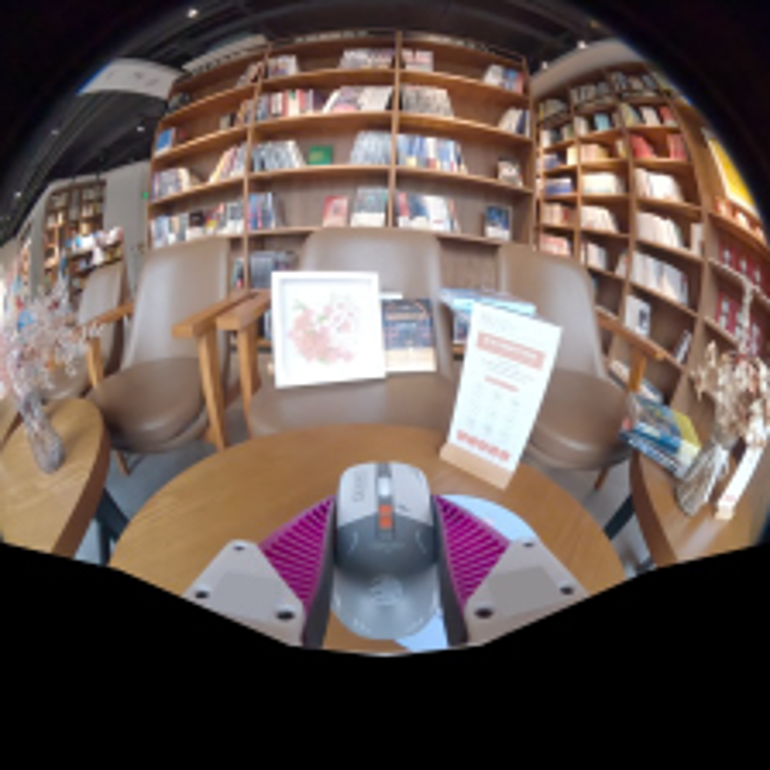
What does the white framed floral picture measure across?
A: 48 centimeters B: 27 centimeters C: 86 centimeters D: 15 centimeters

B

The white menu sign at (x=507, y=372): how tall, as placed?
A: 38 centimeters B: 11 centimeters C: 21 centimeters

C

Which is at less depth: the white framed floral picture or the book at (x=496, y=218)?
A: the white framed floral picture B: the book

A

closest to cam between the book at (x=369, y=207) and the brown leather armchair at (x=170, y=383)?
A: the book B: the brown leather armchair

B

